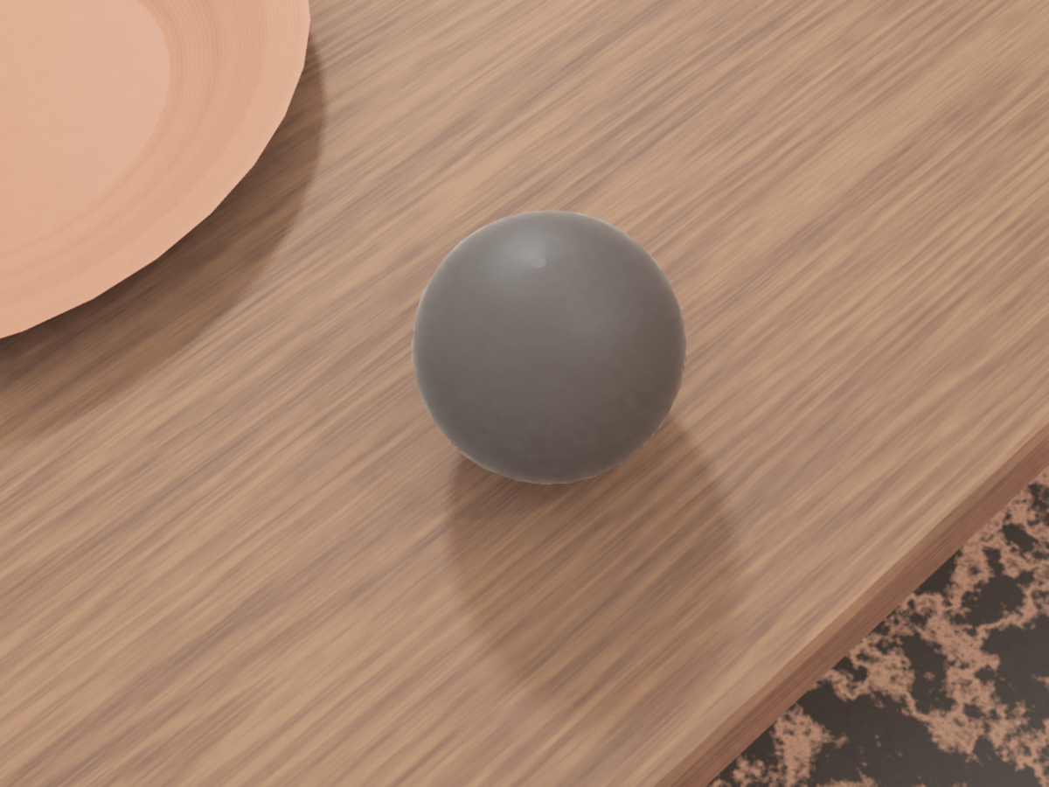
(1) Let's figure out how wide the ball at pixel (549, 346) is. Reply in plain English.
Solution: Width-wise, the ball at pixel (549, 346) comes in at 6.4 cm.
